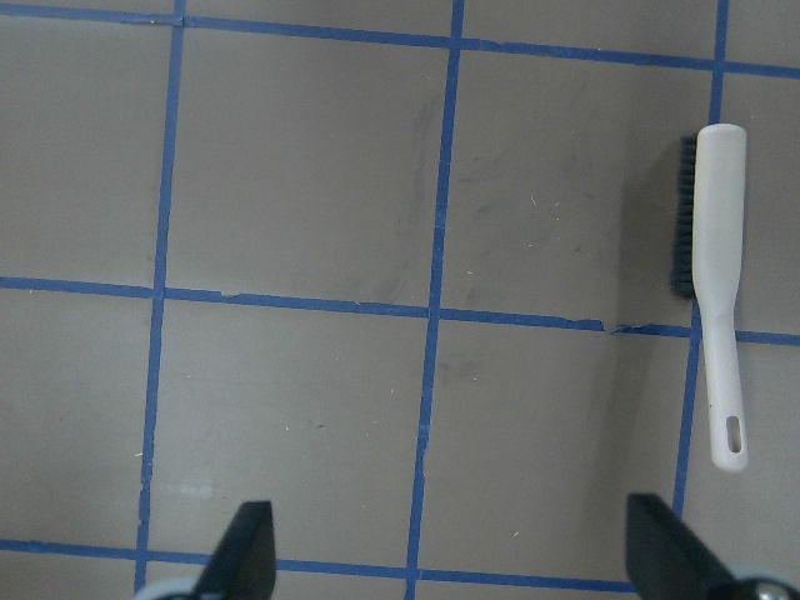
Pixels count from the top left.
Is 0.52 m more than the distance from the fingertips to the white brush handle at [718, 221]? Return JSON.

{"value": true}

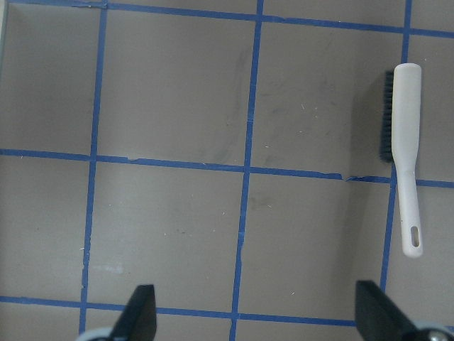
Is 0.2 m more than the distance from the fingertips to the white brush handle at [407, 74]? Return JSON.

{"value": false}

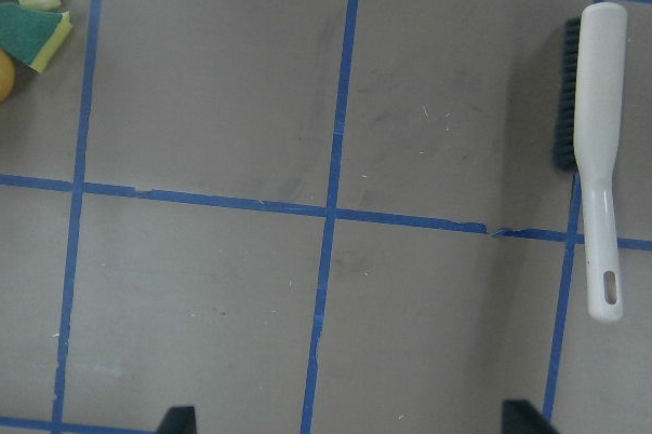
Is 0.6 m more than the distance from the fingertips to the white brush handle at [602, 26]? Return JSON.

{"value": true}

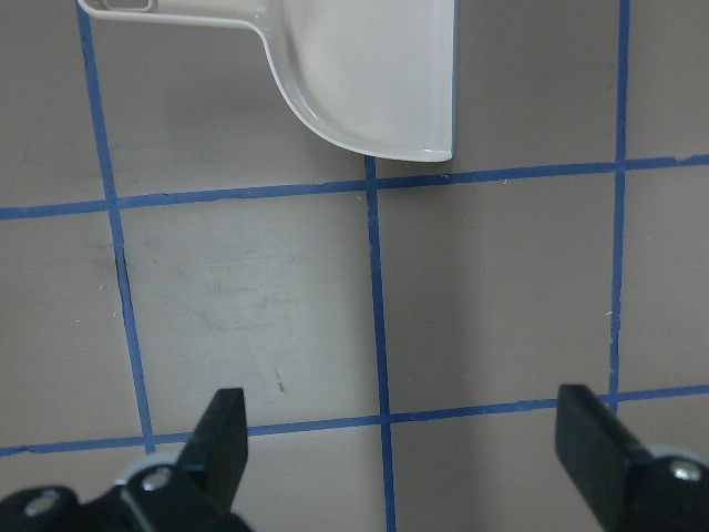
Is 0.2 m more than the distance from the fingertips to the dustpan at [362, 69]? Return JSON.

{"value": false}

